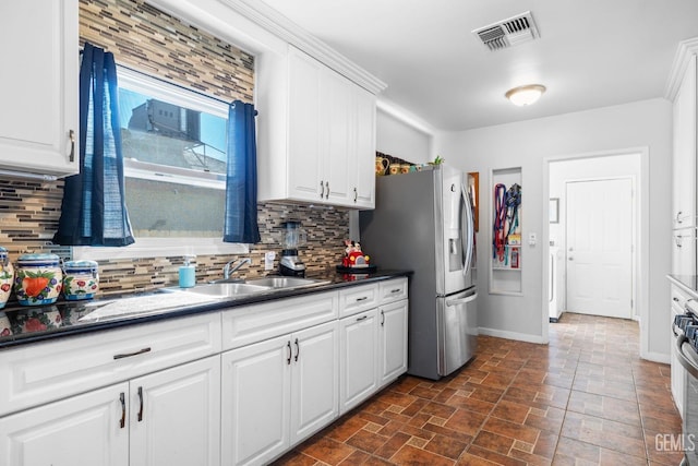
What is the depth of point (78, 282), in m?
1.607
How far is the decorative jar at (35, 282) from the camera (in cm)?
147.1
